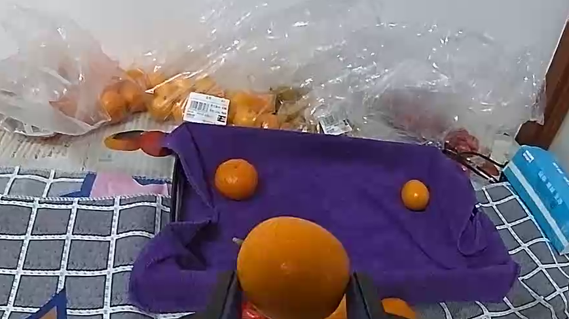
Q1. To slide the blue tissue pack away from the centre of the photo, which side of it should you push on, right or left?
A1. left

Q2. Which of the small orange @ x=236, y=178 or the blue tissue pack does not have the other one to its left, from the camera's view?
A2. the small orange

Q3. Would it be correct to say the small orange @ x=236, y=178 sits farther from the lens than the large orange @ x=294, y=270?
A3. yes

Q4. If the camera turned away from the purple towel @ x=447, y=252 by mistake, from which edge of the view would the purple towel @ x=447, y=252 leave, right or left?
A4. right

